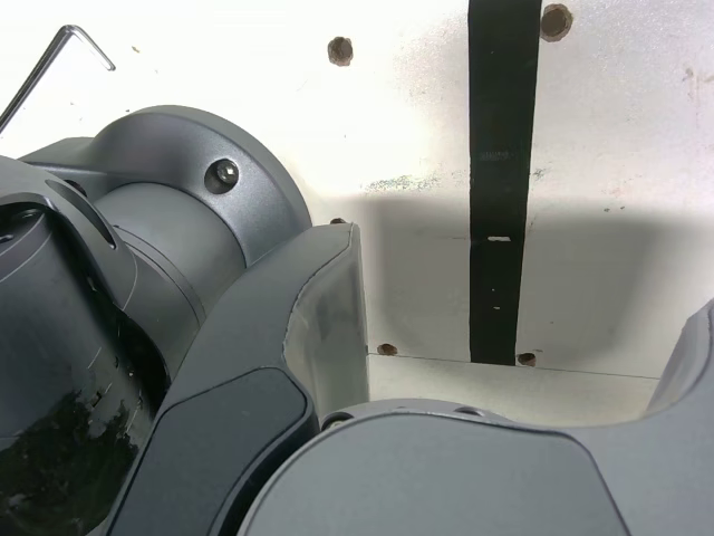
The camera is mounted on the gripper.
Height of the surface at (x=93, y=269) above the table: 8 centimetres
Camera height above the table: 15 centimetres
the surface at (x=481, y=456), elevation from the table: 12 centimetres
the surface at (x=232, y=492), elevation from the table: 13 centimetres
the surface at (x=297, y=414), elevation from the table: 11 centimetres
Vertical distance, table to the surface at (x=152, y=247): 5 centimetres
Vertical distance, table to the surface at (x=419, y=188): 0 centimetres
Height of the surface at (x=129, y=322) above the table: 8 centimetres
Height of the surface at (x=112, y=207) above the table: 4 centimetres
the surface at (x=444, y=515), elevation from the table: 12 centimetres
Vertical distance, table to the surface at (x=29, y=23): 0 centimetres
